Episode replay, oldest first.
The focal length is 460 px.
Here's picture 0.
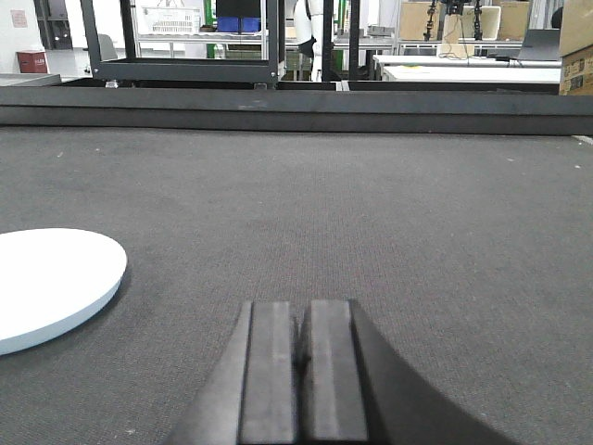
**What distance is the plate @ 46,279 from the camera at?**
41.2 cm.

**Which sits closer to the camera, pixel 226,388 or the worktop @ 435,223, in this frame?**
Pixel 226,388.

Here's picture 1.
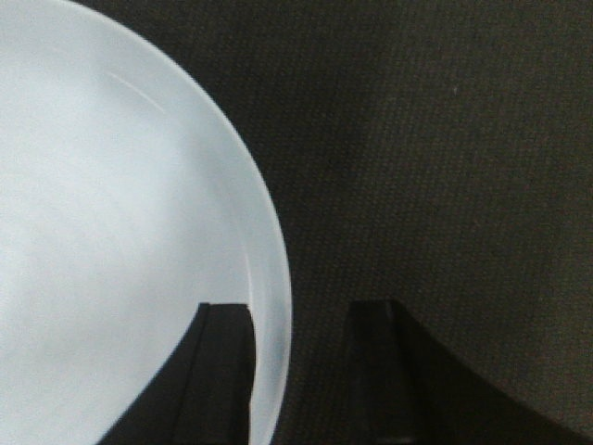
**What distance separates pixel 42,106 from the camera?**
14.3 cm.

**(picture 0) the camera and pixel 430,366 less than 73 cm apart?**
Yep.

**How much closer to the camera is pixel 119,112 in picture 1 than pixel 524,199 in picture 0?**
47.8 cm.

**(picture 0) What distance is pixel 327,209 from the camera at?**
58.9 cm.

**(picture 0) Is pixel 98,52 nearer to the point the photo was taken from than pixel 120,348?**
Nope.

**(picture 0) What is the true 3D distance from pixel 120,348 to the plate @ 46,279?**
12.1 cm.

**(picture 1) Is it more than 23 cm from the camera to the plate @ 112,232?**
Nope.

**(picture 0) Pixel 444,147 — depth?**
84.9 cm.

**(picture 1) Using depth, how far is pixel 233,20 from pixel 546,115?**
11.7 cm.

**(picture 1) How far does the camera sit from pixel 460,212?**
16.1 cm.

